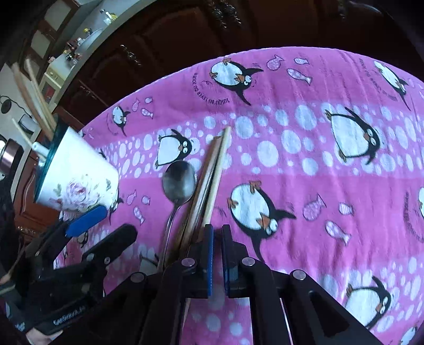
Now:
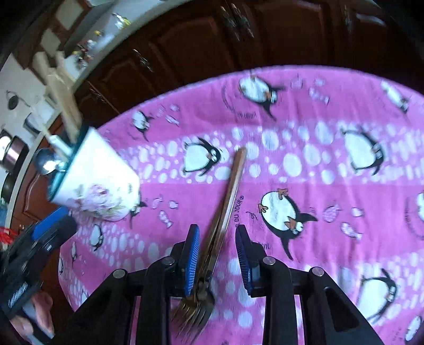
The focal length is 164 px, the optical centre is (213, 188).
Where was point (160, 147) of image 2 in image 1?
[137, 141]
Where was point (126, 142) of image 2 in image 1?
[107, 138]
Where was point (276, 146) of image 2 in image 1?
[251, 133]
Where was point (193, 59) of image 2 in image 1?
[180, 50]
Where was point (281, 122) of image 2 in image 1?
[256, 107]
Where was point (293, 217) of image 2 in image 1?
[267, 213]
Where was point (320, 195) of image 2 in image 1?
[299, 189]
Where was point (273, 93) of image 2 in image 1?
[247, 76]
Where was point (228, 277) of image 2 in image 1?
hidden
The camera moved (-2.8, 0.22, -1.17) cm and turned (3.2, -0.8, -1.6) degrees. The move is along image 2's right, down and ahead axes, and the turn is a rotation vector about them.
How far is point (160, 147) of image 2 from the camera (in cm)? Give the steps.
Match in image 1: (137, 141)
Lens distortion: too large to triangulate
Depth ≈ 23.4 cm
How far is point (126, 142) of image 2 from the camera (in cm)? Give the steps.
Match in image 1: (107, 138)
Lens distortion: too large to triangulate
Depth ≈ 26.7 cm
